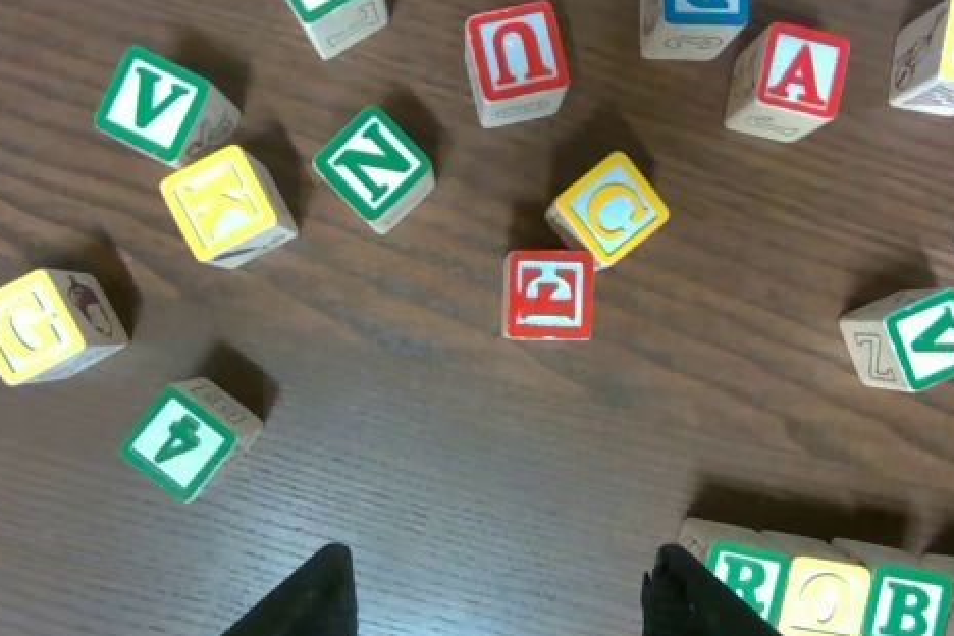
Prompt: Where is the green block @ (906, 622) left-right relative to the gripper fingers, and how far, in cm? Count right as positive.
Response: 14.8

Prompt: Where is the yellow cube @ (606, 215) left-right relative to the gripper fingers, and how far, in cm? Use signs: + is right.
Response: 3.8

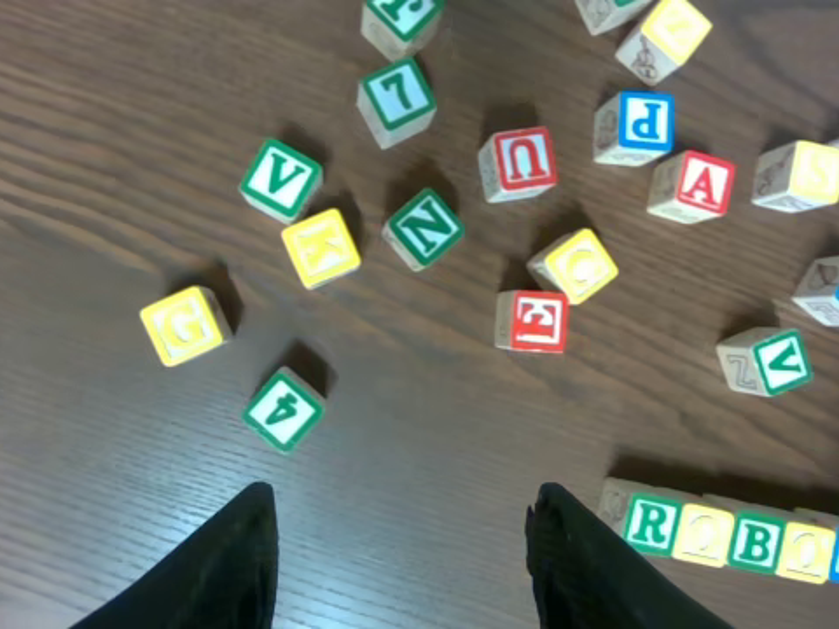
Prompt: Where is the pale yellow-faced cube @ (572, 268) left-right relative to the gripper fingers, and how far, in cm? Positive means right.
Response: 8.9

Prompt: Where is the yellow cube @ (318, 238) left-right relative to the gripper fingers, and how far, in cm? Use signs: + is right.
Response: -3.8

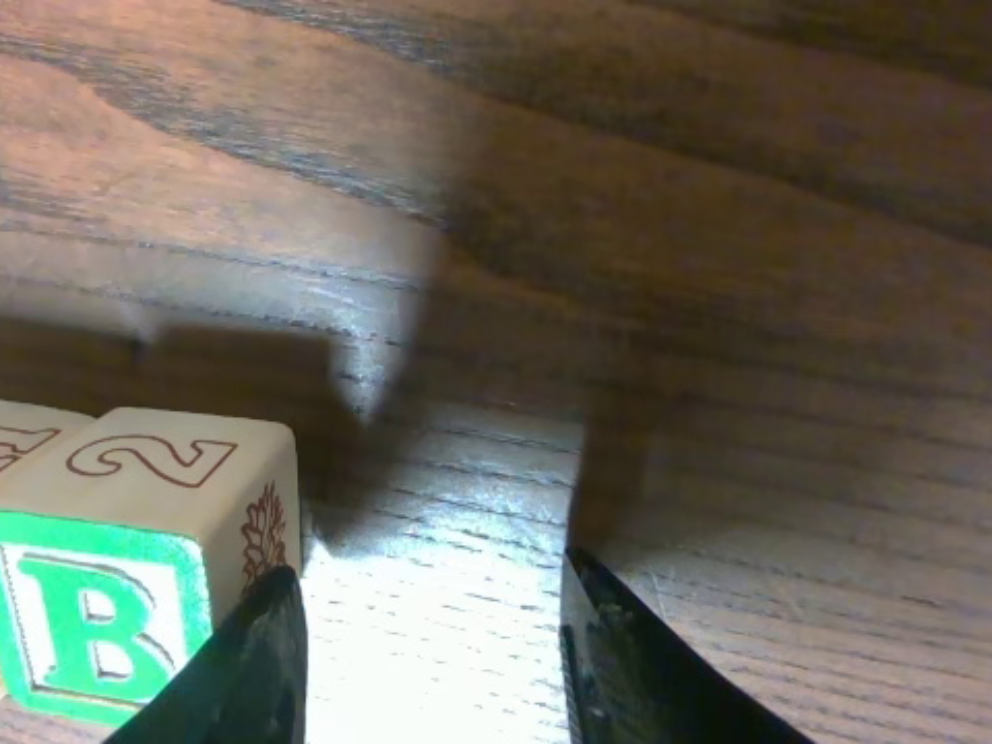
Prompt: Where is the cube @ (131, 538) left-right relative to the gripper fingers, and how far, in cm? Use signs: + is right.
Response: -3.1

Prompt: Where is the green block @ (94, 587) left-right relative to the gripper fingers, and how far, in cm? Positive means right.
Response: -3.7

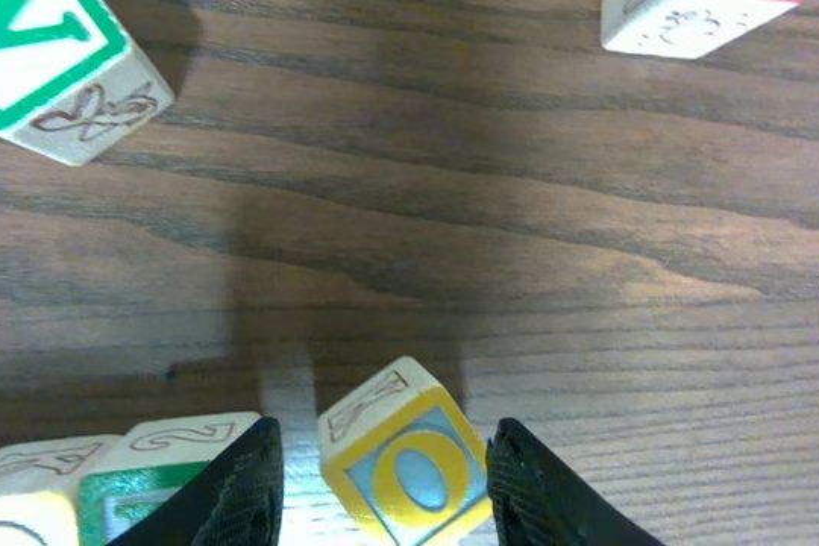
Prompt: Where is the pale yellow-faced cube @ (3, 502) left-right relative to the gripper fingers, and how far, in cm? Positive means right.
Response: -6.6

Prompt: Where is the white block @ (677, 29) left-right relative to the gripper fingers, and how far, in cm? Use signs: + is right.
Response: 7.4

